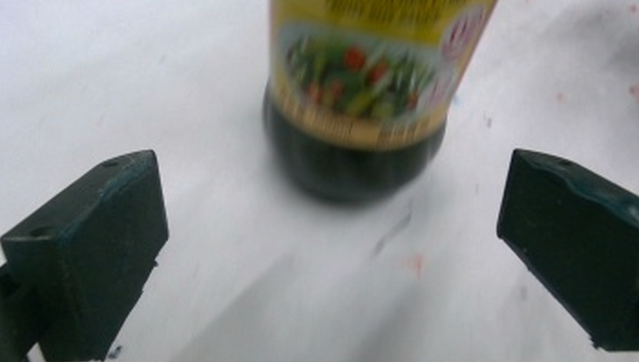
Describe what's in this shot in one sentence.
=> A dark bottle with a yellow label showing vegetables stands on a white surface with some small marks, between two dark gripper fingers.
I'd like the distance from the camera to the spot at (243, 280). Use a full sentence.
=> The spot at (243, 280) is at a depth of 12.5 cm.
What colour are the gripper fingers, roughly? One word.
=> Black
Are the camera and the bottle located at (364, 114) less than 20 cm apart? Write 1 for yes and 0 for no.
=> 1
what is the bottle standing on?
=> a white surface
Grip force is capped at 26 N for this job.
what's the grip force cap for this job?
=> 26 N
